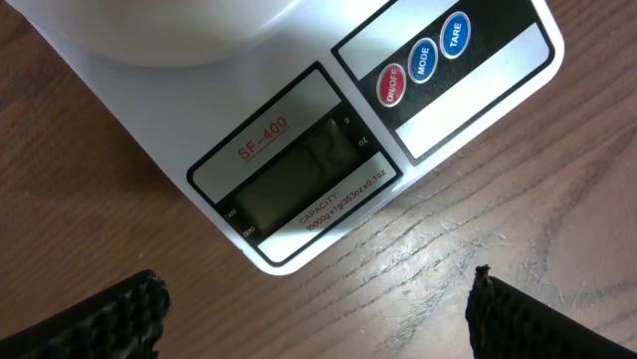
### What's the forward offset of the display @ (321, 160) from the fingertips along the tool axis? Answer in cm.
About 4.8 cm.

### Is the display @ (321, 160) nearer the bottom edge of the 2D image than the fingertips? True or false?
False.

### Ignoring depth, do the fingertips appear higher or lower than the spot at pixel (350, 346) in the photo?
In the photo, the fingertips appear higher than the spot at pixel (350, 346).

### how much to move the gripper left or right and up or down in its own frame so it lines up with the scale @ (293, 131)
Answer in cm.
Go 1.0 cm left and 3.4 cm up.

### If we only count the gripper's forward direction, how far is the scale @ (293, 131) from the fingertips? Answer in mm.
The scale @ (293, 131) is 49 mm ahead.

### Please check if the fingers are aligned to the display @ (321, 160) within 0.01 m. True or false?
False

